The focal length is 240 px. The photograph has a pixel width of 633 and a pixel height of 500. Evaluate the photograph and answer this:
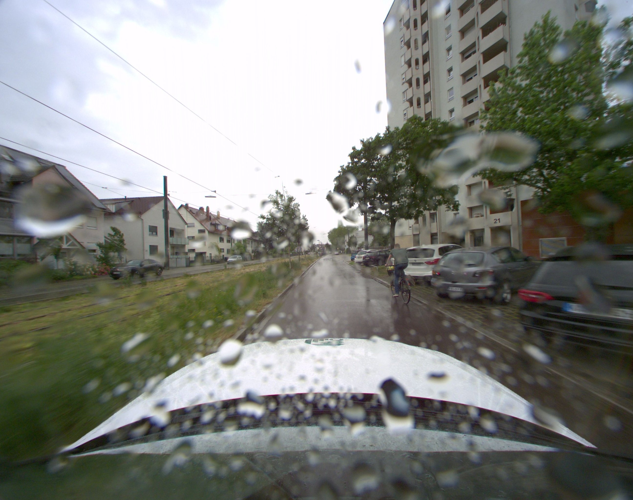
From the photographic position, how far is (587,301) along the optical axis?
2.81m

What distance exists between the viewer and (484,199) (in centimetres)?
2647

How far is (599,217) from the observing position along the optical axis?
9464 millimetres

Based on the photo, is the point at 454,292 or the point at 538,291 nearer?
the point at 538,291

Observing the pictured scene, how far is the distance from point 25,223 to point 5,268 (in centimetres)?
528

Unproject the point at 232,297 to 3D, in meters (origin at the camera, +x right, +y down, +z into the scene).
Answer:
(-2.08, 1.13, 5.60)

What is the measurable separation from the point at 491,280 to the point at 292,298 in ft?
17.7

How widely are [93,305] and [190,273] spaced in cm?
1062

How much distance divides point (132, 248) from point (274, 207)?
1054 inches

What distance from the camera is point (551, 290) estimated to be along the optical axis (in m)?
3.12

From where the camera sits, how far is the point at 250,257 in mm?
60644

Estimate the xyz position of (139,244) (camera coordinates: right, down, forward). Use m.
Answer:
(-24.53, -0.54, 32.02)

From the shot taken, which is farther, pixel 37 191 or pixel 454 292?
pixel 37 191

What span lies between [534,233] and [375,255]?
10.6 metres

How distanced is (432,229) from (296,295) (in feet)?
92.0

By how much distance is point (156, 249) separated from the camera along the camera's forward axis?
34950 millimetres

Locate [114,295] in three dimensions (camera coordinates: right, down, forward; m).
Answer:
(-8.66, 1.95, 9.93)

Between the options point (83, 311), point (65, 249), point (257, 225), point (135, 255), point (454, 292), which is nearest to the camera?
point (454, 292)

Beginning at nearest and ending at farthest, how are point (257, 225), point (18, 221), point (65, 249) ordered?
point (18, 221), point (65, 249), point (257, 225)

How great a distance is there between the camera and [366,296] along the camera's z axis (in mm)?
7591

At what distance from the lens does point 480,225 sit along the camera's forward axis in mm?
26907

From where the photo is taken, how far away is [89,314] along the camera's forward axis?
6.55 metres
